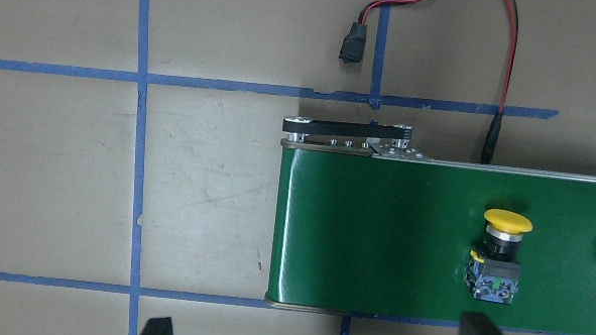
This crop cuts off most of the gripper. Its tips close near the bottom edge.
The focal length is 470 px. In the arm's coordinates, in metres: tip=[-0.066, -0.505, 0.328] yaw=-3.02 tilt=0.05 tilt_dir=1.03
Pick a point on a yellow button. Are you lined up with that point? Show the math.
Yellow button: at (507, 221)
Going straight down, the gripper lands at: (300, 176)
Gap right in the picture ≈ 0.179 m
Gap up in the picture ≈ -0.039 m
Picture right, in the arm's axes = (cos(yaw), sin(yaw)) = (cos(-3.02), sin(-3.02)) = (-0.993, -0.121)
Picture up, in the arm's axes = (-sin(yaw), cos(yaw)) = (0.121, -0.993)
Move = gap right × picture right + gap up × picture up = 0.179 × (-0.993, -0.121) + (-0.039) × (0.121, -0.993) = (-0.182, 0.017) m
Goal = tip + move = (-0.066, -0.505) + (-0.182, 0.017) = (-0.248, -0.488) m
Length of the move = √((-0.182)² + 0.017²) = 0.183 m
Lined up (within 0.02 m)? 0.183 ≥ 0.02, so no
